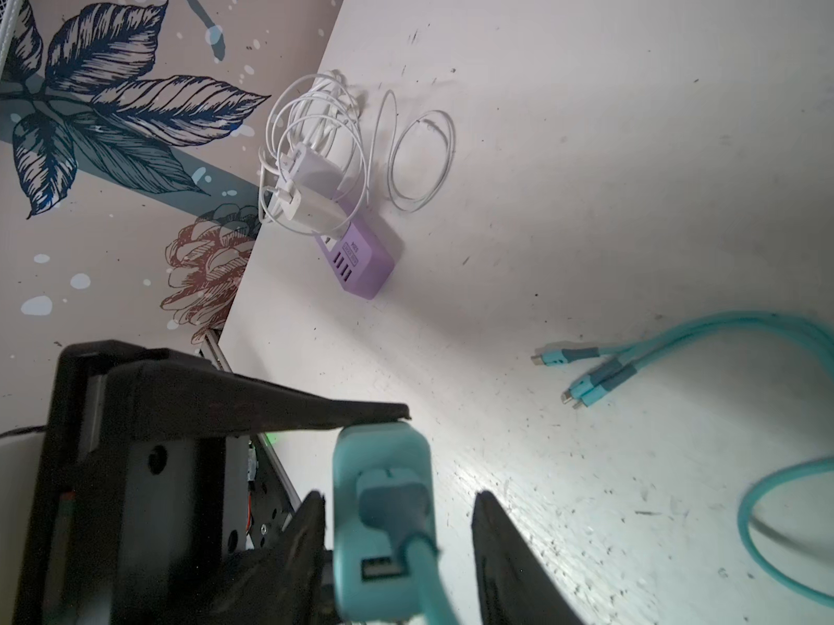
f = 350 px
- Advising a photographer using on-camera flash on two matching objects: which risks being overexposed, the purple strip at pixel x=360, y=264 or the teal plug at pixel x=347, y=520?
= the teal plug
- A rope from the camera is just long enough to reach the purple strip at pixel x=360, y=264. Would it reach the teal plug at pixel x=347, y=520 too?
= yes
